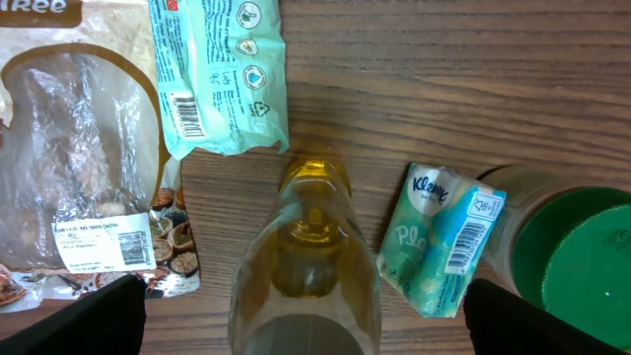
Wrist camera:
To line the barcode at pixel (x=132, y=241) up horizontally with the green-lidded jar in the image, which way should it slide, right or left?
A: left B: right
B
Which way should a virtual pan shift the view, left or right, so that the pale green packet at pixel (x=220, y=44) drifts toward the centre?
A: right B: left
B
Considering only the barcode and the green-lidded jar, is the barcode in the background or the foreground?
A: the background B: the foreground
A
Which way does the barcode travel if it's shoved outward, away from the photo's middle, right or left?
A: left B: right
A
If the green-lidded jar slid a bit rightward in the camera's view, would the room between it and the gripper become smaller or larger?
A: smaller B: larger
B
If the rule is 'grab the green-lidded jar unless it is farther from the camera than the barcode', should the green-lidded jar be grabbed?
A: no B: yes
B
